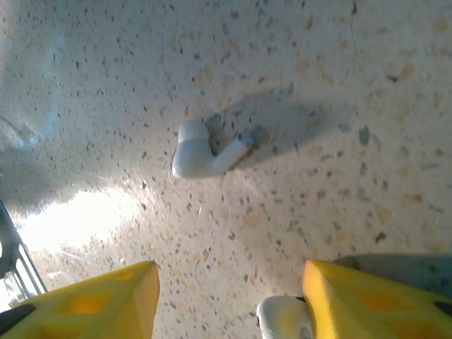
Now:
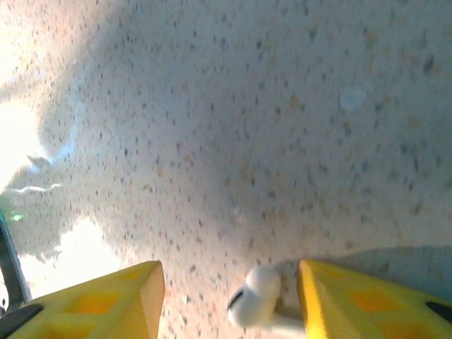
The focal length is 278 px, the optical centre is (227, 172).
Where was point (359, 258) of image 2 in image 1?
[270, 88]
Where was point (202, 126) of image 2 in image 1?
[135, 12]
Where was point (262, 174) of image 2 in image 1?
[187, 40]
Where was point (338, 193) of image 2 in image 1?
[248, 34]
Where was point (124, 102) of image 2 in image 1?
[69, 14]
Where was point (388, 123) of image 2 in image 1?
out of view
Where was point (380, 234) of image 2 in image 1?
[283, 60]
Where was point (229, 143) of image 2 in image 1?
[159, 21]
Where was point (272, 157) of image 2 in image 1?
[193, 20]
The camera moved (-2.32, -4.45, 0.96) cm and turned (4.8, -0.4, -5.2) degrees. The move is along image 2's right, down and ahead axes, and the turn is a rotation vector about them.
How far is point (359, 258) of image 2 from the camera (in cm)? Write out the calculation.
In image 1: (270, 88)
Lens distortion: small
Without the rotation = (270, 88) rotated by (-4.8, 0.4, 5.2) degrees = (277, 117)
Parallax in y = 117 − 258 = -141 px
Pixels from centre = 117 − 172 = -55 px
Depth = (focal length × move down − pixels from centre × move ahead) / parallax = (278 × (-4.45) − (-55) × 0.96) / (-141) = (-1237.1 − (-52.8)) / (-141) = -1184.3 / (-141) = 8.4 cm
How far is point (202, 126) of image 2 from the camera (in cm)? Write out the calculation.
In image 1: (135, 12)
Lens distortion: small
Without the rotation = (135, 12) rotated by (-4.8, 0.4, 5.2) degrees = (154, 35)
Parallax in y = 35 − 126 = -91 px
Pixels from centre = 35 − 172 = -137 px
Depth = (focal length × move down − pixels from centre × move ahead) / parallax = (278 × (-4.45) − (-137) × 0.96) / (-91) = (-1237.1 − (-131.52)) / (-91) = -1105.58 / (-91) = 12.1 cm
